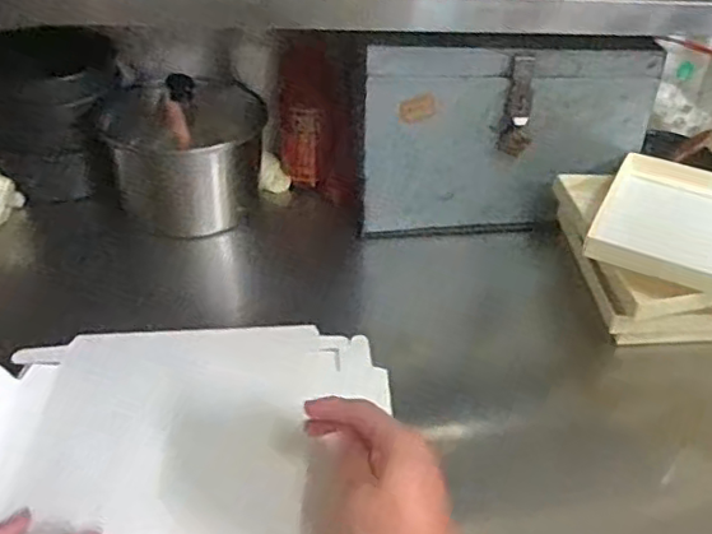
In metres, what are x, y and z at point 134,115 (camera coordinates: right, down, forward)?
(-0.271, -0.193, 0.940)

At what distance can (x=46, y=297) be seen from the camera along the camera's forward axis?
3.439 ft

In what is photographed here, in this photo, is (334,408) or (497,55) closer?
(334,408)

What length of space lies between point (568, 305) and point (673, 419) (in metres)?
0.232

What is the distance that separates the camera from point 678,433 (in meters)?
1.005

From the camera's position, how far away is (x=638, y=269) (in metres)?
0.700

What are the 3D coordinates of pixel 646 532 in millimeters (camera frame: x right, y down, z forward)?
(426, 384, 1020)

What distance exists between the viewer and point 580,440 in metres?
1.044

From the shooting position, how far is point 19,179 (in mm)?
913

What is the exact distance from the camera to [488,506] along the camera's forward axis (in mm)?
1055

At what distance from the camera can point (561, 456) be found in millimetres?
1047

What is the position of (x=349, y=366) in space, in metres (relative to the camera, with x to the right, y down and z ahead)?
(-0.002, 0.093, 0.702)

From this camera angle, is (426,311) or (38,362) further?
(426,311)

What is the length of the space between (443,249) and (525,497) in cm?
40.8

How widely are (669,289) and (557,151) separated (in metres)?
0.236

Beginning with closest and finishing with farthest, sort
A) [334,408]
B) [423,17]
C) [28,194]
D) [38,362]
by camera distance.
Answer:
[334,408]
[38,362]
[423,17]
[28,194]

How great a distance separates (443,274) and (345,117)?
0.244 metres

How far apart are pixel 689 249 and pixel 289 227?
20.55 inches

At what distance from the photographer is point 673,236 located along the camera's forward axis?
2.394ft

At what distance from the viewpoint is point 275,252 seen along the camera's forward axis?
39.54 inches

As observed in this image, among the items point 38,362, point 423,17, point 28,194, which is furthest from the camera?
point 28,194

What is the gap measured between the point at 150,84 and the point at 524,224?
1.679ft

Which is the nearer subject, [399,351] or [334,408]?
[334,408]
